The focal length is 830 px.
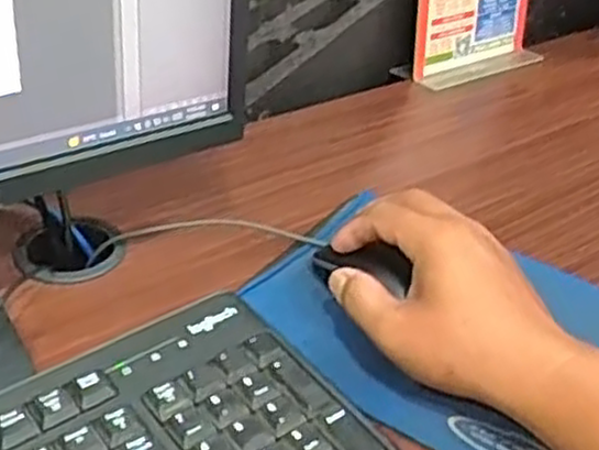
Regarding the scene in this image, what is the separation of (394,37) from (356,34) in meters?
0.045

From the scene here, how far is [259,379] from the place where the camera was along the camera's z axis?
410 millimetres

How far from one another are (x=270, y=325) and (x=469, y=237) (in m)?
0.121

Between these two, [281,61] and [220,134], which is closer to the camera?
[220,134]

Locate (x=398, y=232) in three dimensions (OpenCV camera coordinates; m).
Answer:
(0.052, 0.004, 0.436)

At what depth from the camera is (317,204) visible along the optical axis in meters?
0.565

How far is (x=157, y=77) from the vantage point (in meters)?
0.448

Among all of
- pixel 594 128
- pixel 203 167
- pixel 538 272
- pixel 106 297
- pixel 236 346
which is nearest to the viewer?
pixel 236 346

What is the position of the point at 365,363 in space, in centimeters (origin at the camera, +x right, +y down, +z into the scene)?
(3.6, 7.5, 45.2)

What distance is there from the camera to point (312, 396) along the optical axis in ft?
1.325

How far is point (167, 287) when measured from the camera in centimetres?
48.5

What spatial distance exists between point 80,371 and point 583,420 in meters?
0.233

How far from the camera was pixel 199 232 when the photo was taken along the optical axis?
1.752ft

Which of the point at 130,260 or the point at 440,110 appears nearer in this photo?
the point at 130,260

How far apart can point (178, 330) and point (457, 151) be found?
409mm

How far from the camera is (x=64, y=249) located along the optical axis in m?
0.519

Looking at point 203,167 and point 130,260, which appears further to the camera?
point 203,167

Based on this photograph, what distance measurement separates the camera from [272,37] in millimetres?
665

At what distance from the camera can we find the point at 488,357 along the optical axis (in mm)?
391

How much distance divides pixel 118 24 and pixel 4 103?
7.6 cm

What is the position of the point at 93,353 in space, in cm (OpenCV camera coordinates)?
(-10.1, 6.3, 41.3)

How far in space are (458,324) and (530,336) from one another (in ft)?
0.111

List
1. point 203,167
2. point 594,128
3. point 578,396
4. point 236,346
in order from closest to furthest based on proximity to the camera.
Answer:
point 578,396 < point 236,346 < point 203,167 < point 594,128
